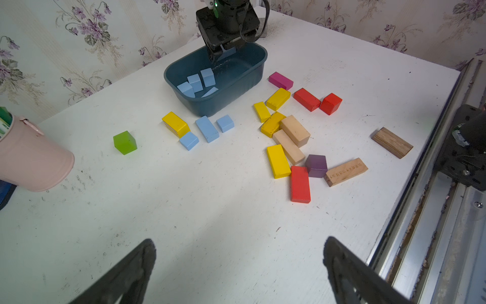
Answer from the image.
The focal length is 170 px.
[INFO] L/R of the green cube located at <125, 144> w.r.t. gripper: Left.
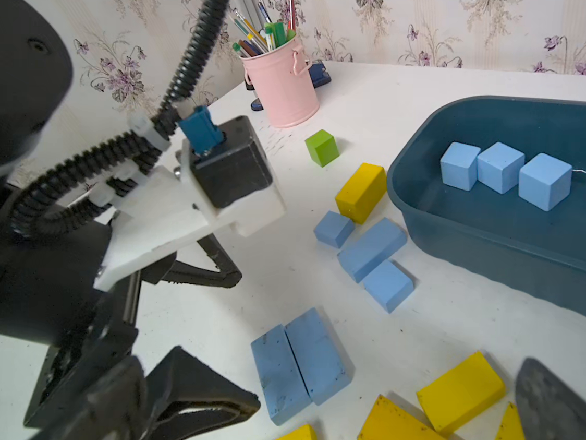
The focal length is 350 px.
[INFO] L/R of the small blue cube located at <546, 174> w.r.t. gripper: Right.
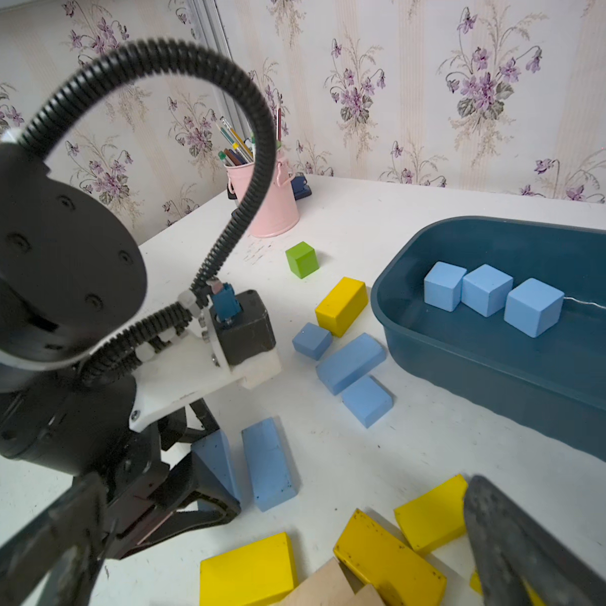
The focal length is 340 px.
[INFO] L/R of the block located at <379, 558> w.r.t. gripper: Right.
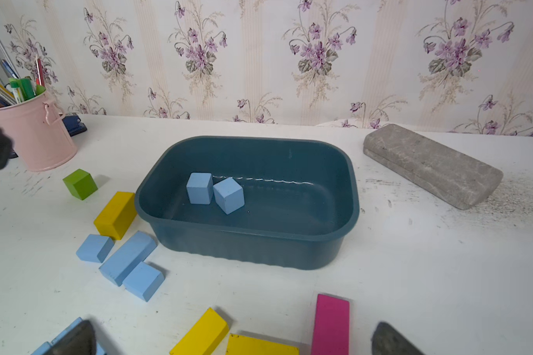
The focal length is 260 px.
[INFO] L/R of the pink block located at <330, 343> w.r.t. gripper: Right.
